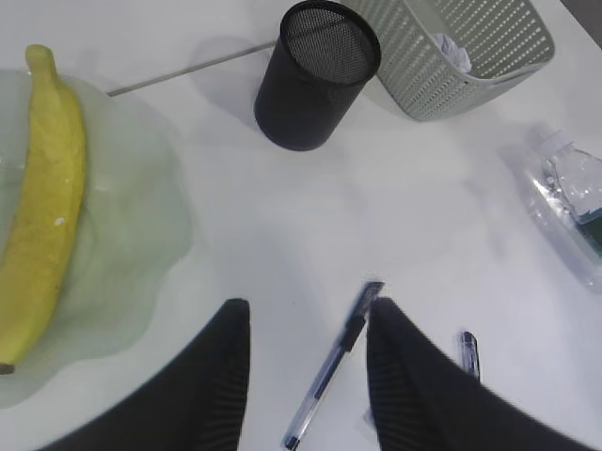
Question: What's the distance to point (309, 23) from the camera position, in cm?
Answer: Roughly 38.1cm from the viewpoint.

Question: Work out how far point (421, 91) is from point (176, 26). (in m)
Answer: About 0.240m.

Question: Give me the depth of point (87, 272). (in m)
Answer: 0.331m.

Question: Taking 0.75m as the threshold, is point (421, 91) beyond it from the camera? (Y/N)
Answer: N

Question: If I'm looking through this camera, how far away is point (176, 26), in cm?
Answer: Somewhere near 44.1cm.

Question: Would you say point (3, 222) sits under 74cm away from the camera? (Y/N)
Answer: Y

